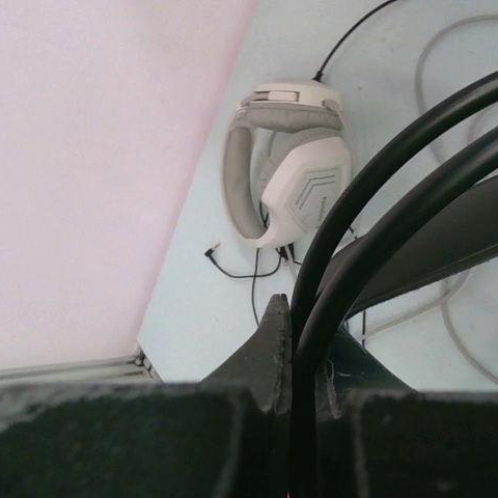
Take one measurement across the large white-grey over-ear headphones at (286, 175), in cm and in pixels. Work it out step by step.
Actual size: about 16.4 cm
Edge pixels: (282, 82), (289, 242)
Size in pixels = sqrt((289 - 282)^2 + (242 - 82)^2) = 160 px
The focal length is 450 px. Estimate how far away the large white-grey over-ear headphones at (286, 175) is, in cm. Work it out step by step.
Depth = focal length * actual size / size in pixels = 450 * 16.4 / 160 = 46.1 cm
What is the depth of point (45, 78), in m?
0.517
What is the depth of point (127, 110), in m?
0.595
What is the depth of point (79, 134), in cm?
57.1
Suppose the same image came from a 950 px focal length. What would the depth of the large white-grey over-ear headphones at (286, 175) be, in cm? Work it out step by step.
Depth = focal length * actual size / size in pixels = 950 * 16.4 / 160 = 97.4 cm
